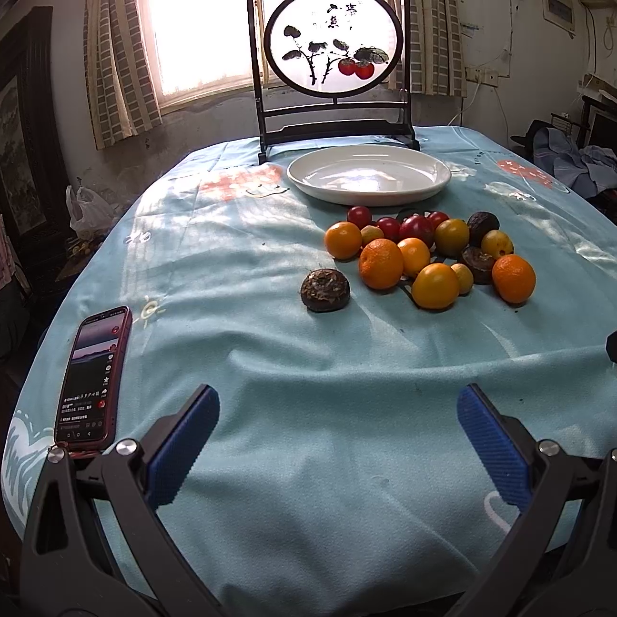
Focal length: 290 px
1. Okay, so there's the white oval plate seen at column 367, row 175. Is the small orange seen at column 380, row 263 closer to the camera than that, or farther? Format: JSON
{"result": "closer"}
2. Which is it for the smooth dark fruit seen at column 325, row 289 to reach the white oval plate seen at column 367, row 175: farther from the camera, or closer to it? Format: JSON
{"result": "farther"}
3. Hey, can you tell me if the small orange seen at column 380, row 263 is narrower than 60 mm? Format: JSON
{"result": true}
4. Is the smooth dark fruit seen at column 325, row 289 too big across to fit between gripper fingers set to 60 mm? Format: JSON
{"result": false}
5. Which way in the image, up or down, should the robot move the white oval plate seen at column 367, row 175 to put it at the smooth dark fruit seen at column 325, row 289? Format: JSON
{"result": "down"}
